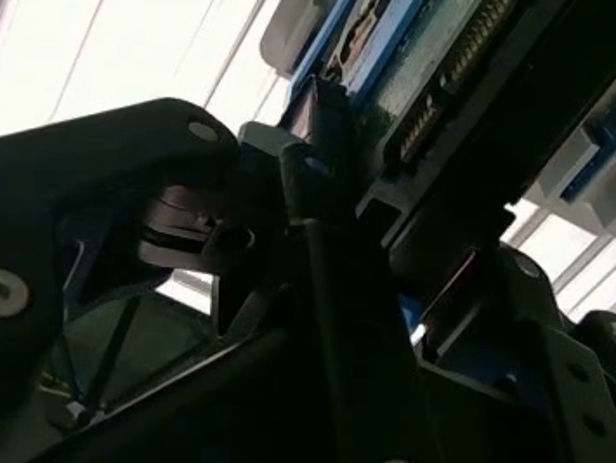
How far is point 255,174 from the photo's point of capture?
0.374 feet

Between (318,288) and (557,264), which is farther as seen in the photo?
(557,264)

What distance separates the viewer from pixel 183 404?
0.07 metres

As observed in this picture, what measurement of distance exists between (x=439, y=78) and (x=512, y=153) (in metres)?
0.02

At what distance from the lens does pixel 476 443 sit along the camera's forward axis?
0.08 metres

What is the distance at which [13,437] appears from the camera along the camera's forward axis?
68mm

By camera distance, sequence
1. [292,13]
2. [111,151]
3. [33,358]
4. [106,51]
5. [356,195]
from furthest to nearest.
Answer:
1. [106,51]
2. [292,13]
3. [356,195]
4. [111,151]
5. [33,358]

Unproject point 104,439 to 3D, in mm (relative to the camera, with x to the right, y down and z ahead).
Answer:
(-19, 19, 66)

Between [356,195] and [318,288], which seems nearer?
[318,288]

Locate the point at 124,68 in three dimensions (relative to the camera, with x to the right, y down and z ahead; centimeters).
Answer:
(-8.8, -7.9, 33.2)

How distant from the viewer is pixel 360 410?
0.07m

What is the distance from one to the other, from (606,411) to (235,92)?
27.2 centimetres

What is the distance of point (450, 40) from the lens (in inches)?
4.36

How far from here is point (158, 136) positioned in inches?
4.06

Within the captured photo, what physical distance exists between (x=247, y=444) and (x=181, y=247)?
4.5cm

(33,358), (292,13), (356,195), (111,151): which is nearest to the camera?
(33,358)

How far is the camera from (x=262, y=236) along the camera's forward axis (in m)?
0.11

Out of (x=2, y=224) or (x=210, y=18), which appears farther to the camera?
(x=210, y=18)

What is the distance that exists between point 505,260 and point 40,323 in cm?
8.2

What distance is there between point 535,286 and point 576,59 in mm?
41

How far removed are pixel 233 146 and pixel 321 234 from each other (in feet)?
0.08

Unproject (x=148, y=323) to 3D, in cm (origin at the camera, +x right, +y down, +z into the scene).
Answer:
(-34.1, 19.6, 150.6)

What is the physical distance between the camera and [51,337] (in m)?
0.07
